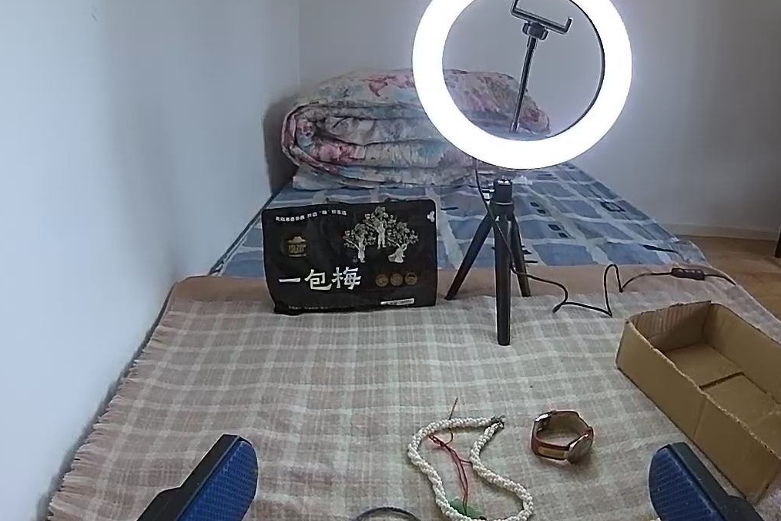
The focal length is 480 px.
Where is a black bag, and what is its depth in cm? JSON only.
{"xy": [329, 257], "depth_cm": 61.9}
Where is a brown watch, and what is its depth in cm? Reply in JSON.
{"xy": [572, 435], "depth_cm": 44.3}
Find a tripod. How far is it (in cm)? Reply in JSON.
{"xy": [500, 219], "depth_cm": 59.4}
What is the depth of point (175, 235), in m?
0.668
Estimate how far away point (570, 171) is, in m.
1.595
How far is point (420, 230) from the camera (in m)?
0.630
